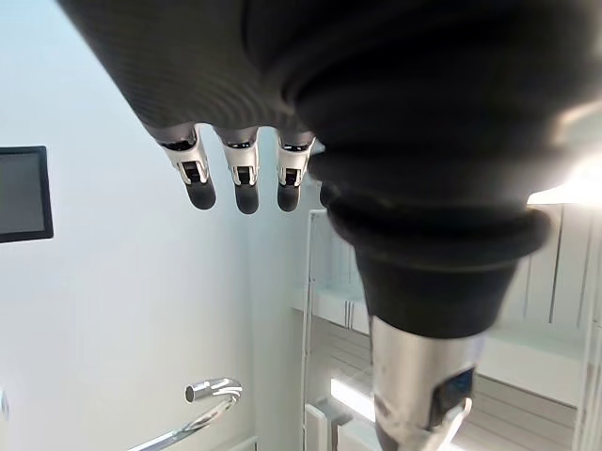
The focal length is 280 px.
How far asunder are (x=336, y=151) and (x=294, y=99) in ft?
0.053

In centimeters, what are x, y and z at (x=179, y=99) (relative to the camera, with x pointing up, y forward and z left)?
(3.6, 7.7, 3.5)

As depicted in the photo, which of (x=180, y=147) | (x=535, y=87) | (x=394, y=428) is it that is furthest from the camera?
(x=180, y=147)

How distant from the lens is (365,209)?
2.47 inches

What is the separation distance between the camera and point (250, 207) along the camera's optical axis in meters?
0.203

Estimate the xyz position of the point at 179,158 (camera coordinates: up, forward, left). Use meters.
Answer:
(0.034, 0.130, 0.059)

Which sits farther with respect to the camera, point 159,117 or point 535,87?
point 159,117

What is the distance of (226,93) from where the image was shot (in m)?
0.074

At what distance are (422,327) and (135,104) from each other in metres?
0.098

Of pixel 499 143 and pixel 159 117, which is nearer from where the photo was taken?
pixel 499 143

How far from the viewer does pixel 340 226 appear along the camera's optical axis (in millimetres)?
71

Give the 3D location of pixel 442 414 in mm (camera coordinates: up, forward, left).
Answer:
(-44, 69, -32)

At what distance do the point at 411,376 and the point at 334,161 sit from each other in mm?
53

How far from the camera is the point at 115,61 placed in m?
0.071

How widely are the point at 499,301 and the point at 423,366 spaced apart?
0.022 meters

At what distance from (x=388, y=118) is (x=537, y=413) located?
2676mm

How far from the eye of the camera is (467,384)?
70mm

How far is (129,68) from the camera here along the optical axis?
0.070m

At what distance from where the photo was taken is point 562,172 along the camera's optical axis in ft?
0.210

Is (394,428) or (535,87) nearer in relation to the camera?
(535,87)

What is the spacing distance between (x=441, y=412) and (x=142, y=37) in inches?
4.27

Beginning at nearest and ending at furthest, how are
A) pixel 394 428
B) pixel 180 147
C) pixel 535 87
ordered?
pixel 535 87 → pixel 394 428 → pixel 180 147

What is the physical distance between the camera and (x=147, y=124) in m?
0.094
